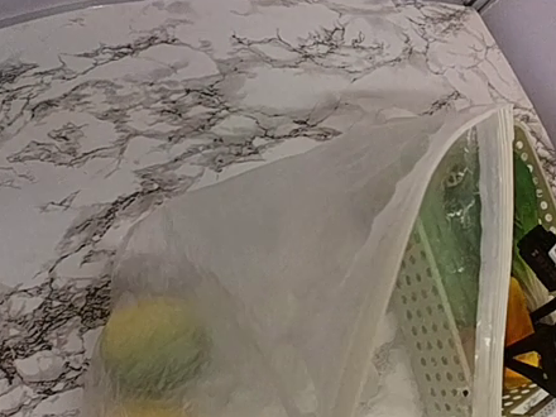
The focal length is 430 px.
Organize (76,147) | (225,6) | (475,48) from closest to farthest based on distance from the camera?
(76,147) → (225,6) → (475,48)

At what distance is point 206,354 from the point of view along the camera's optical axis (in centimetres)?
28.9

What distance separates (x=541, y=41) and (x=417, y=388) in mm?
590

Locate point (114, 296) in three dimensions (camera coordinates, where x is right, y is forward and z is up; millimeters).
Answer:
(-127, 308, -64)

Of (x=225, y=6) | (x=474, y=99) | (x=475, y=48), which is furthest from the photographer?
(x=475, y=48)

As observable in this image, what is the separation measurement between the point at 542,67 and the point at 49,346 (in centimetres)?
75.8

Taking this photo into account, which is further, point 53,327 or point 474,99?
point 474,99

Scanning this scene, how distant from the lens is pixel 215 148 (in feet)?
1.250

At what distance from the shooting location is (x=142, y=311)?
0.293m

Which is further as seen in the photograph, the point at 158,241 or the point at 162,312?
the point at 158,241

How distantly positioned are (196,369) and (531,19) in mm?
712

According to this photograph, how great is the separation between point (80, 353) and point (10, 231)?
11.2 centimetres

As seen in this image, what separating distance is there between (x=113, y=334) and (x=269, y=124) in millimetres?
237

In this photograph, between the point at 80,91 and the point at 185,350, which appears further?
the point at 80,91

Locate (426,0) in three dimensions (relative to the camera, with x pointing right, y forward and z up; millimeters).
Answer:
(223, 592, 333)

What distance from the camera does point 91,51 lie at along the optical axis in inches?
14.87

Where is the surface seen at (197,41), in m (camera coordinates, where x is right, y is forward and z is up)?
(-0.086, 0.420, 0.174)

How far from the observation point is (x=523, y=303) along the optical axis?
0.367 meters

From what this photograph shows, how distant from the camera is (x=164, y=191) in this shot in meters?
0.352

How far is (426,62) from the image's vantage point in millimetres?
528

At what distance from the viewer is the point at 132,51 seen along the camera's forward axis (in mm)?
391

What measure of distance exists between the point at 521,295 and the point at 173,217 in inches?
13.23

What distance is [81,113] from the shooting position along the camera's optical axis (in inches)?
13.86
